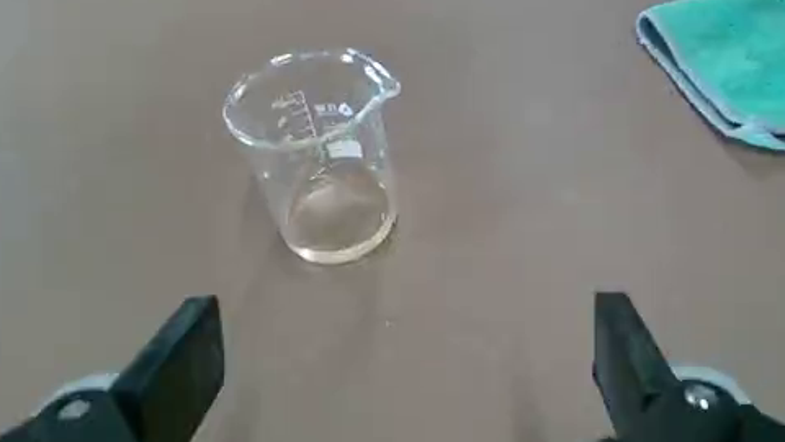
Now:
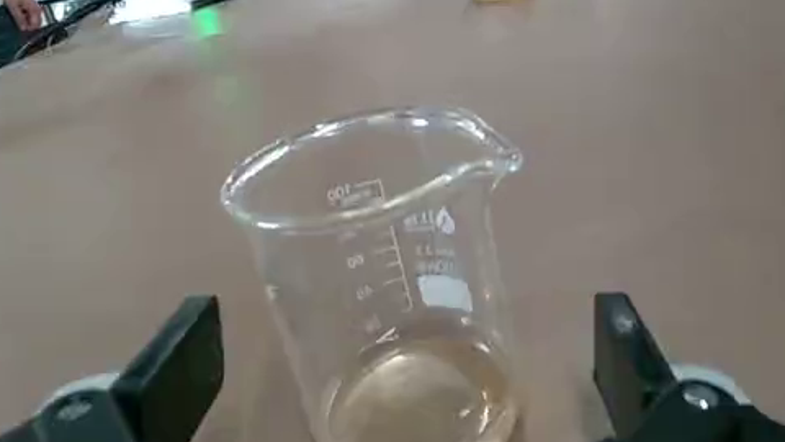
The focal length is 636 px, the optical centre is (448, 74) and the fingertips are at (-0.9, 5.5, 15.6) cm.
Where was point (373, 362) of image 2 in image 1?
[311, 187]
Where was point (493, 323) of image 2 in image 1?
[390, 166]
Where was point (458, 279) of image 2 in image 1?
[357, 141]
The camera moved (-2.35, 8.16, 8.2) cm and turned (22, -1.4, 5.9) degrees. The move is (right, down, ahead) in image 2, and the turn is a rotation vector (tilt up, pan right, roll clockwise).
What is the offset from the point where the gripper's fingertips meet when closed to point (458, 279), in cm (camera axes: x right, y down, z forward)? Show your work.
Match in image 1: (357, 141)
Lens distortion: small
With the camera's turn undone = (357, 141) rotated by (-22, 1.4, -5.9) degrees = (384, 421)
Parallax in y = 421 - 279 = 142 px
Pixels from centre = 421 - 74 = 347 px
Depth = (focal length * move down - pixels from centre * move ahead) / parallax = (636 * 8.16 - 347 * 8.2) / 142 = (5189.76 - 2845.4) / 142 = 2344.36 / 142 = 16.5 cm
Right of the camera = (x - centre x) * depth / focal length = (458 - 448) * 16.5 / 636 = 0.3 cm
Down from the camera = (y - centre y) * depth / focal length = (279 - 74) * 16.5 / 636 = 5.3 cm
From the fingertips = (right, down, depth) - fingertips = (0.3, 5.3, 16.5) - (-0.9, 5.5, 15.6) = (1.2, -0.2, 0.9) cm
If I closed now, would that point be between the fingertips? maybe
